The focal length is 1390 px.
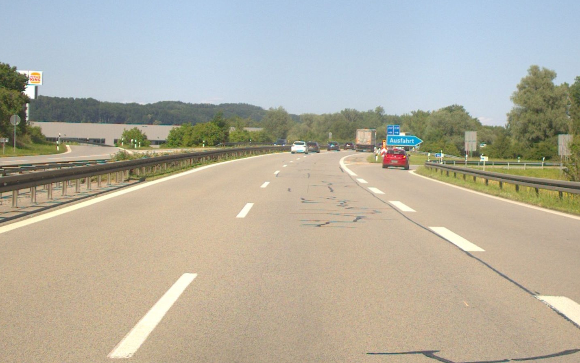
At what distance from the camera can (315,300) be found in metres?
13.4

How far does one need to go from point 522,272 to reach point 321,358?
23.4 feet

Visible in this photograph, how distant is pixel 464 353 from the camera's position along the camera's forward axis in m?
10.1

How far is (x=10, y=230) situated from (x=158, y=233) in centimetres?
236

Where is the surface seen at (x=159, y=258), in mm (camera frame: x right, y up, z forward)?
(-1648, -966, 17651)

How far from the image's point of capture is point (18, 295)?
13.5 meters

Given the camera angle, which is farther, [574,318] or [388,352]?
[574,318]

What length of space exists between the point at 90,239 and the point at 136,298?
7453 mm

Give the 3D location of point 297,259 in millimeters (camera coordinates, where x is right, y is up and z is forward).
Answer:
(91, -1003, 17985)

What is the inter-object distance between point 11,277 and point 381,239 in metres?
8.09

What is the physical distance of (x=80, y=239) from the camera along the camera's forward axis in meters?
20.6

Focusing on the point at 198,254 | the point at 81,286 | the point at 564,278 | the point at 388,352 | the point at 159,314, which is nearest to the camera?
the point at 388,352

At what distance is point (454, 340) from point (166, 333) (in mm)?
2272

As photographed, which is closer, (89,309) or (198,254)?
(89,309)

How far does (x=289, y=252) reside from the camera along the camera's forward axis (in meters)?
19.2

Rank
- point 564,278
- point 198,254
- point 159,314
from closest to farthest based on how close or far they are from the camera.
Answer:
point 159,314, point 564,278, point 198,254

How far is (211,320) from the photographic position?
11.9 meters

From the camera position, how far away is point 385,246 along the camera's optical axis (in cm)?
2038

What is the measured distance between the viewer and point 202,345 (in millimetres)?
10468

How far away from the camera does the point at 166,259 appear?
17.7 meters

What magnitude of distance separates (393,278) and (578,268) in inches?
120

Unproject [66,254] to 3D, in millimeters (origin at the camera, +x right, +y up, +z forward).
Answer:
(-2889, -941, 18122)

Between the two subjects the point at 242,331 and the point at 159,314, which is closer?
the point at 242,331
